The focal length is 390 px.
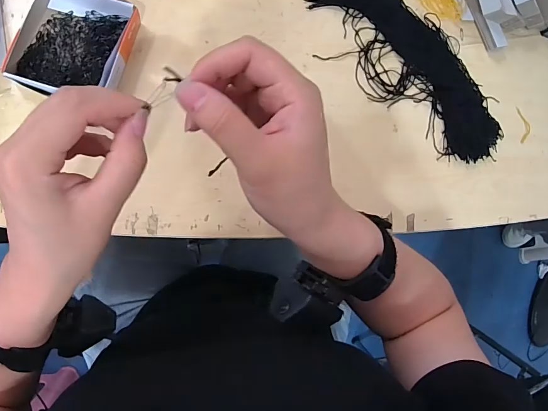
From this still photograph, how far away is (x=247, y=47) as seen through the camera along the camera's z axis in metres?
0.18

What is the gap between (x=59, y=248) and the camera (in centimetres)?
16.7

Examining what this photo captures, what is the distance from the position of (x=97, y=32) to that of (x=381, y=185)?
12.76 inches

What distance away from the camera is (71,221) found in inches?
6.44

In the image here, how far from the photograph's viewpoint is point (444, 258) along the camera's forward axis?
1.38 metres

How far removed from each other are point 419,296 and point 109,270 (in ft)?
1.21

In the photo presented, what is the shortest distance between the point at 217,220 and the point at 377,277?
0.512 feet

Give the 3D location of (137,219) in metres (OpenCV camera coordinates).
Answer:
(-0.120, 0.014, 0.328)

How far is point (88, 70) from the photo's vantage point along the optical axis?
1.026 feet

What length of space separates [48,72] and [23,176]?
8.43 inches

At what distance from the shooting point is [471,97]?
427mm

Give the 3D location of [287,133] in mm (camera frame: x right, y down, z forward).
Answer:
(7, -35, 190)

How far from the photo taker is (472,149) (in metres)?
0.42

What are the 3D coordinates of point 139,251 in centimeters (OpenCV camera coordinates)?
(-16.8, 6.1, 47.0)

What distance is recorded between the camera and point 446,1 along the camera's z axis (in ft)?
1.43

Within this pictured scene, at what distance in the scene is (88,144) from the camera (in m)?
0.21
